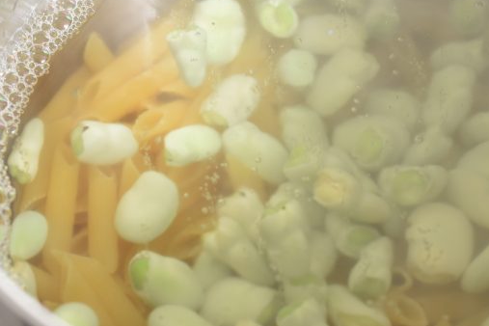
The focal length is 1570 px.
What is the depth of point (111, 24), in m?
0.53
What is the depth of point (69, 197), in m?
0.47
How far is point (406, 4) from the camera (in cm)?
53.8
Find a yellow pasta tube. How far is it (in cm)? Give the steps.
Location: (61, 201)
Edges: (48, 265), (67, 147)
Size in the image = sqrt((67 - 48)**2 + (265 - 147)**2) = 120 px
Actual size ~ 3.6 cm
Depth = focal length * actual size / size in the image = 1570 * 3.6 / 120 = 47.1 cm
